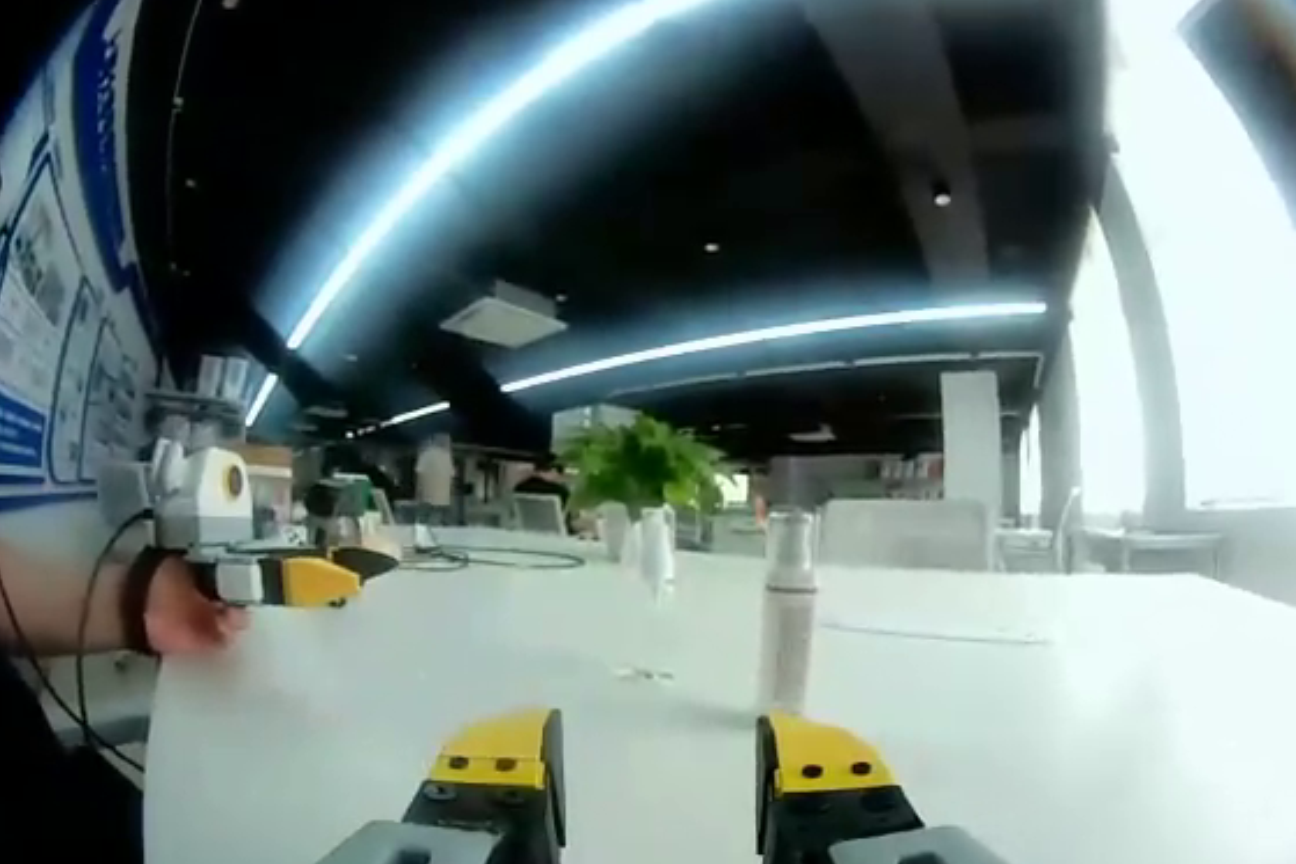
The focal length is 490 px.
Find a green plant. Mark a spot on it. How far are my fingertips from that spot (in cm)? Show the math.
Where the fingertips would meet: at (715, 685), depth: about 12.8 cm
Green plant: at (636, 466), depth: about 96.4 cm
Ahead = object depth - fingertip depth = 96.4 - 12.8 = 83.6 cm
Right of the fingertips: about -8.6 cm
Down from the fingertips: about -9.0 cm
Straight-line distance = sqrt(ahead^2 + right^2 + down^2) = sqrt(83.6^2 + (-8.6)^2 + (-9.0)^2) = 84.5 cm
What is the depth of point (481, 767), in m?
0.076
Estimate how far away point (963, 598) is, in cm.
62.7
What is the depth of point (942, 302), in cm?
335.6
